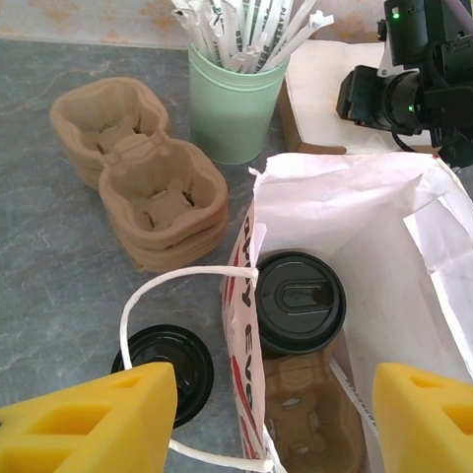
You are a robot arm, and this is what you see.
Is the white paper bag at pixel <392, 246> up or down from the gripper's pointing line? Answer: down
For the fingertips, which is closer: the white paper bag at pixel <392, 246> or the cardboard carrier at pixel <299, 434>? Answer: white paper bag
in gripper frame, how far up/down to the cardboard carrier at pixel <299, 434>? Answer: down: 278 mm
